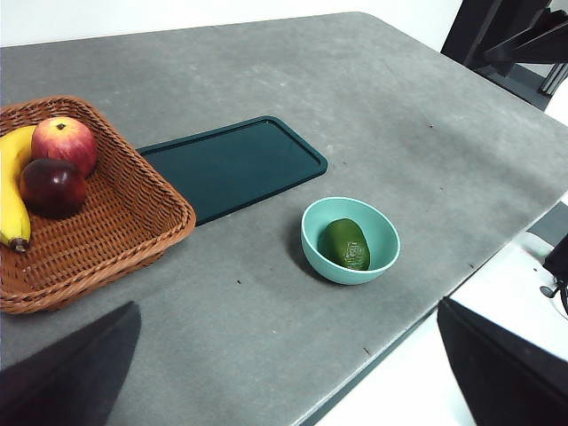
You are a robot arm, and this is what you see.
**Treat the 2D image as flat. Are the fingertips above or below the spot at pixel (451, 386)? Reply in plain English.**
The fingertips appear above the spot at pixel (451, 386) in the 2D image.

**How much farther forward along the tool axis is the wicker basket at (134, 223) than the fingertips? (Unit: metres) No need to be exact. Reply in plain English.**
Counting only the direction the gripper points, the wicker basket at (134, 223) is ahead of the jaw tips by 0.34 metres.

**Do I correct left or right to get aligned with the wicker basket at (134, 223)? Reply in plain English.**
Compared with the jaws, the wicker basket at (134, 223) is off to the left.

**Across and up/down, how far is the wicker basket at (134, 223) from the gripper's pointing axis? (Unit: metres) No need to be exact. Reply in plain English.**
To line the gripper up with the wicker basket at (134, 223) in its own frame, it should move 0.18 metres left and 0.11 metres down.

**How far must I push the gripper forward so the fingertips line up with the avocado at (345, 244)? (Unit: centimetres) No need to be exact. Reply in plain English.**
The approach depth from the fingertips to the avocado at (345, 244) is about 33 centimetres.

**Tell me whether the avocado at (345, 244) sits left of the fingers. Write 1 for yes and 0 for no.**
0

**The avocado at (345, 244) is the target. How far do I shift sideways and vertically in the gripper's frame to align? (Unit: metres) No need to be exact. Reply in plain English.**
To center the avocado at (345, 244) on the tool axis, the gripper moves 0.06 metres right and 0.13 metres down.

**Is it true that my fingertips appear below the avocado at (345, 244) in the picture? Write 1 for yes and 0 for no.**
1.

